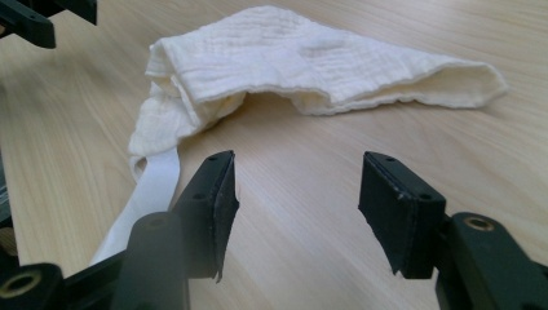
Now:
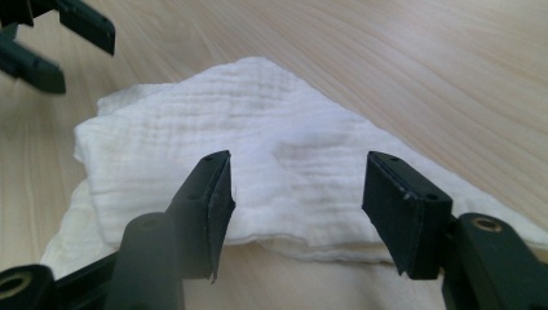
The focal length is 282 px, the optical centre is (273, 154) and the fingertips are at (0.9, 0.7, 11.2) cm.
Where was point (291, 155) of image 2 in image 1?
[309, 54]
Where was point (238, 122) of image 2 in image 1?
[267, 41]
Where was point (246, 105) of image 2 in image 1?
[271, 31]
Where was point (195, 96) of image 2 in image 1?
[236, 25]
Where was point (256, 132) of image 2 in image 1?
[281, 46]
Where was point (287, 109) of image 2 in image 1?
[300, 33]
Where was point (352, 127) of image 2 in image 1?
[347, 36]
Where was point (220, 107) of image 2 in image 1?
[255, 32]
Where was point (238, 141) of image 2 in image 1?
[270, 52]
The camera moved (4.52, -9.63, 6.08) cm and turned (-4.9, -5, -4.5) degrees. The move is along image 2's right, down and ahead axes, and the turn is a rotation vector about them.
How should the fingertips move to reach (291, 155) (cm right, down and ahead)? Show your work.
Match in image 1: (309, 54)
Lens distortion: small
With the camera's turn undone = (309, 54) rotated by (4.9, 5, 4.5) degrees = (345, 28)
Disparity in y = 28 - 155 = -127 px
Pixels from centre = 28 - 154 = -126 px
Depth = (focal length * move down - pixels from centre * move ahead) / disparity = (282 * (-9.63) - (-126) * 6.08) / (-127) = (-2715.66 - (-766.08)) / (-127) = -1949.58 / (-127) = 15.4 cm
Right of the camera = (x - centre x) * depth / focal length = (291 - 273) * 15.4 / 282 = 1.0 cm
Down from the camera = (y - centre y) * depth / focal length = (155 - 154) * 15.4 / 282 = 0.1 cm
From the fingertips = (right, down, depth) - fingertips = (1.0, 0.1, 15.4) - (0.9, 0.7, 11.2) = (0.1, -0.6, 4.2) cm
Between the fingers? no
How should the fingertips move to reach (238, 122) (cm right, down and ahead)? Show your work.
Match in image 1: (267, 41)
Lens distortion: small
With the camera's turn undone = (267, 41) rotated by (4.9, 5, 4.5) degrees = (302, 12)
Disparity in y = 12 - 122 = -110 px
Pixels from centre = 12 - 154 = -142 px
Depth = (focal length * move down - pixels from centre * move ahead) / disparity = (282 * (-9.63) - (-142) * 6.08) / (-110) = (-2715.66 - (-863.36)) / (-110) = -1852.3 / (-110) = 16.8 cm
Right of the camera = (x - centre x) * depth / focal length = (238 - 273) * 16.8 / 282 = -2.1 cm
Down from the camera = (y - centre y) * depth / focal length = (122 - 154) * 16.8 / 282 = -1.9 cm
From the fingertips = (right, down, depth) - fingertips = (-2.1, -1.9, 16.8) - (0.9, 0.7, 11.2) = (-3.0, -2.6, 5.6) cm
Between the fingers? no
